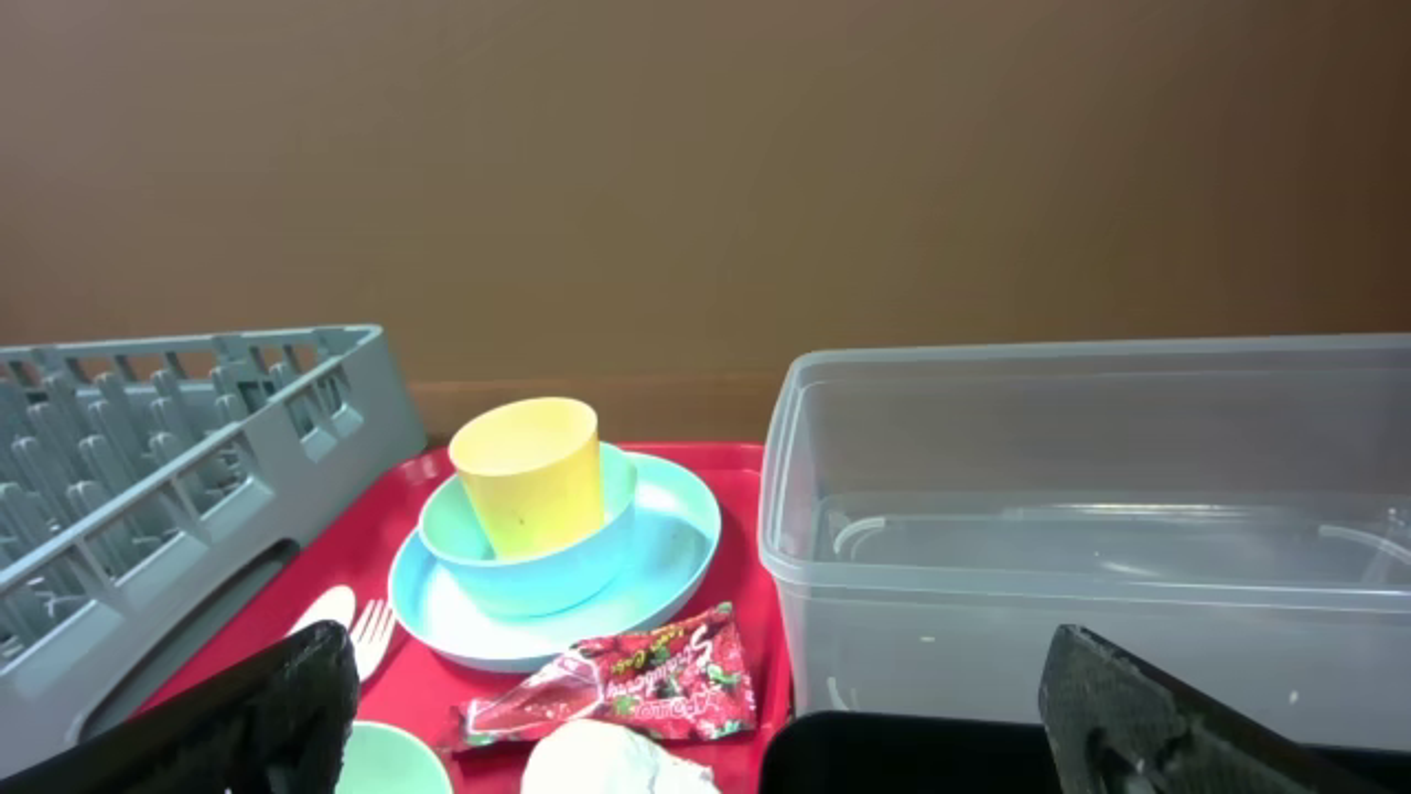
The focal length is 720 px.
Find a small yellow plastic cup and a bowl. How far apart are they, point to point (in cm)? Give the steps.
Small yellow plastic cup: pixel (525, 444), depth ≈ 35.2 cm
Bowl: pixel (525, 585), depth ≈ 34.6 cm
Difference in the image plane ≈ 6.8 cm
Depth difference = 35.2 - 34.6 = 0.6 cm
Straight-line distance = √(difference in the image plane² + depth difference²) = √(6.8² + 0.6²) = 6.8 cm
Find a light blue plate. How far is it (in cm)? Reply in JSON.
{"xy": [492, 642], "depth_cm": 34.7}
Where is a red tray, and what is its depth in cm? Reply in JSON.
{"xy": [419, 684], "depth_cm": 34.0}
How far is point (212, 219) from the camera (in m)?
0.672
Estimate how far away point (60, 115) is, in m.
0.654
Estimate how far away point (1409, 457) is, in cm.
33.9
